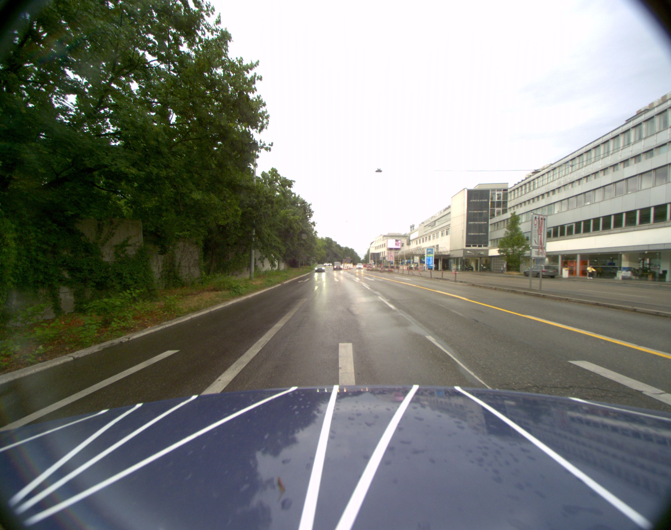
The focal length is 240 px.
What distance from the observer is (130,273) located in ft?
27.5

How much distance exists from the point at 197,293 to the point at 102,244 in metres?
4.44

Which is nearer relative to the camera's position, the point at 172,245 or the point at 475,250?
the point at 172,245

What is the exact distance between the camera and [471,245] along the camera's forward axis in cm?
5796

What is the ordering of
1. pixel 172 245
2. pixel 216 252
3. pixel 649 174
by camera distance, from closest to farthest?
pixel 172 245 < pixel 216 252 < pixel 649 174

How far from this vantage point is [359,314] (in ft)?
25.8

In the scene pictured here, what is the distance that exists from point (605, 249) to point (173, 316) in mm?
40639

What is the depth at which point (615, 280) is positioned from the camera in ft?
84.0

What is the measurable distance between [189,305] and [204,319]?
4.98 ft

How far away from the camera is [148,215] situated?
11.4 meters

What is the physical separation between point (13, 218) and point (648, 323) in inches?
640

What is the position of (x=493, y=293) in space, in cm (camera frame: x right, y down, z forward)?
(808, 132, 1214)

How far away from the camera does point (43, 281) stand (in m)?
6.58

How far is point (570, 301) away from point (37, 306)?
17333mm

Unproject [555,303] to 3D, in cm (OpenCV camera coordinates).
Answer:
(848, 138, 912)

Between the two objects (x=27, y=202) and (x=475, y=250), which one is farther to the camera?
(x=475, y=250)

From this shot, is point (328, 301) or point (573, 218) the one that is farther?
point (573, 218)

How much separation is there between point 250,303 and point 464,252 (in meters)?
54.8

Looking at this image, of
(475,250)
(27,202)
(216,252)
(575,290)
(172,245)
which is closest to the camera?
(27,202)

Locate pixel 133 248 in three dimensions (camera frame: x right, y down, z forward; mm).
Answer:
(-7505, -700, 8693)

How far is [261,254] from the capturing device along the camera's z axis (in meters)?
26.6

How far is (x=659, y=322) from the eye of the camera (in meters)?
6.14

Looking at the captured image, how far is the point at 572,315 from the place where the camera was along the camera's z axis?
714 centimetres
